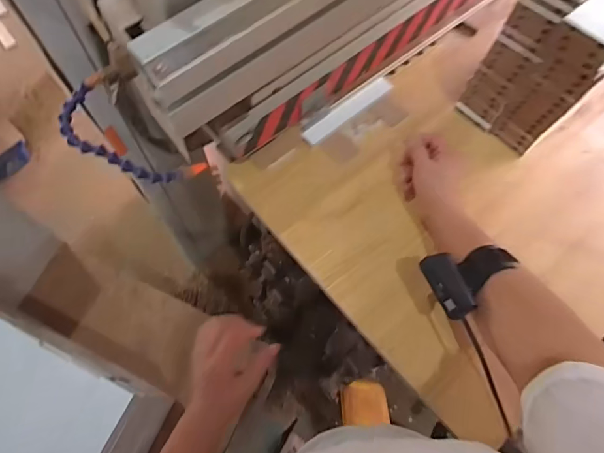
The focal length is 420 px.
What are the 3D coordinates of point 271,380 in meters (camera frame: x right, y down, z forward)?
(-0.096, 0.480, 1.288)

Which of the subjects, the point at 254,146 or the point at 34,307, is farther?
the point at 34,307

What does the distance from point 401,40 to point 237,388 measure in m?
0.551

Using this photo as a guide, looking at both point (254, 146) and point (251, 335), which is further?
point (254, 146)

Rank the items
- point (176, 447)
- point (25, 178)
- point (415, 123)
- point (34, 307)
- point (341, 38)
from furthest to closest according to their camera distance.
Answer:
1. point (25, 178)
2. point (34, 307)
3. point (415, 123)
4. point (341, 38)
5. point (176, 447)

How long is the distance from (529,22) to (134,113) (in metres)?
0.629

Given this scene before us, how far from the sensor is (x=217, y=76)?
17.48 inches

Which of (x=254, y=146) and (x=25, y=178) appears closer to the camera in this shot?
(x=254, y=146)

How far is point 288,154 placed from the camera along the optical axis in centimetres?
61.4

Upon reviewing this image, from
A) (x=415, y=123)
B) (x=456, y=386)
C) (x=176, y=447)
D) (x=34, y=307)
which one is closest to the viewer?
(x=176, y=447)

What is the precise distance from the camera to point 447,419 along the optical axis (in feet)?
1.599

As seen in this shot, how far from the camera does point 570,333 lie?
404 mm

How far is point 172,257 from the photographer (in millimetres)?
1435

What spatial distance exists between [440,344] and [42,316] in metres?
0.814

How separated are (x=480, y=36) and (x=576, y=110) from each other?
7.50 inches

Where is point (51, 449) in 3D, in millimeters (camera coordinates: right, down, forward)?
(-415, 370, 657)

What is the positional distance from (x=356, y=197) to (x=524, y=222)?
21.9 centimetres

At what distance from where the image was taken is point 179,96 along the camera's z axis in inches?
16.62

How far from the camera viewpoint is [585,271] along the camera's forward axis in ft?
1.793

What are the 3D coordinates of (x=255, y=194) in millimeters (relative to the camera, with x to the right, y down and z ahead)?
(-67, -45, 588)

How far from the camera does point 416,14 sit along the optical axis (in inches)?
24.85

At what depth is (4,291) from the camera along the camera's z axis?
2.767ft

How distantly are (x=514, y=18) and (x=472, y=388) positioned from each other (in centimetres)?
43.2
